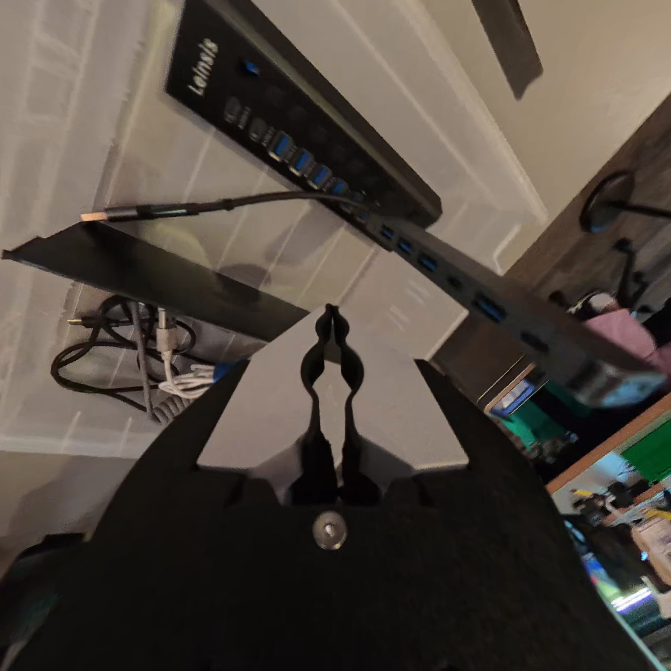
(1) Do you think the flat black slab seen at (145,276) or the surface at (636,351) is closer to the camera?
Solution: The flat black slab seen at (145,276)
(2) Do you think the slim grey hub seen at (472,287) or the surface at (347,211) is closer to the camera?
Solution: The slim grey hub seen at (472,287)
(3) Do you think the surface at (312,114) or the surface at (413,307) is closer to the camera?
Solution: The surface at (312,114)
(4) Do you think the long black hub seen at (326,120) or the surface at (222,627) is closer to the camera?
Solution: The surface at (222,627)
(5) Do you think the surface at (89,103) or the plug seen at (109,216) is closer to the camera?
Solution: The surface at (89,103)
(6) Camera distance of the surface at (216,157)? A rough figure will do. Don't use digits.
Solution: Seven inches
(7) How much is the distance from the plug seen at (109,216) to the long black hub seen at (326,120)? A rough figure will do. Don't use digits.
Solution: Five inches
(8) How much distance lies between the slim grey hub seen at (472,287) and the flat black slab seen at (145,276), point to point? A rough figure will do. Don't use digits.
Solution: Six inches
